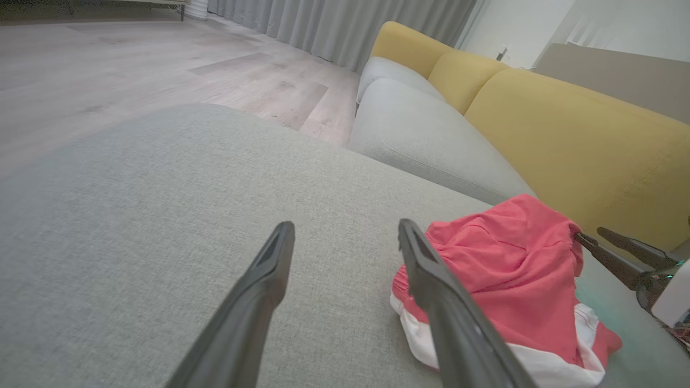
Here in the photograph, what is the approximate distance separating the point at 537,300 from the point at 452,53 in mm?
2572

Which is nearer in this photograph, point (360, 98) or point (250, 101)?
point (250, 101)

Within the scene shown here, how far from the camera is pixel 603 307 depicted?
333 mm

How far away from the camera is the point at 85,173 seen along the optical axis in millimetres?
232

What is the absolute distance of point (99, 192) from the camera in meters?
0.219

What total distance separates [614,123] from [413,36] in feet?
7.516

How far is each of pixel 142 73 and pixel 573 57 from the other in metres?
2.173

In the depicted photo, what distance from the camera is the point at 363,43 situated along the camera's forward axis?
328.3 cm

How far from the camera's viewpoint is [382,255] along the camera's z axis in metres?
0.266

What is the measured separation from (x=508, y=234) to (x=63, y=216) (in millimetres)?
384

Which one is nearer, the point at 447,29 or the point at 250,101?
the point at 250,101

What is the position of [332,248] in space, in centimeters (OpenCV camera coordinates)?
(-1.2, 4.1, 25.1)

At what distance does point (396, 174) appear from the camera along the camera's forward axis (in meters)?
0.451

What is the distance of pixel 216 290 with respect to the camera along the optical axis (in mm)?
188

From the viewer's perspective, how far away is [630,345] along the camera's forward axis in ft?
0.959

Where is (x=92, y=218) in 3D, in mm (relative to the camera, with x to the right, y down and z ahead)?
(-197, 10, 198)

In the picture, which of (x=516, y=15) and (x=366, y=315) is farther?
(x=516, y=15)

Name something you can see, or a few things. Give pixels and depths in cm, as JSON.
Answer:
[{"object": "garment", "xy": [501, 269], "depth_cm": 23.7}]
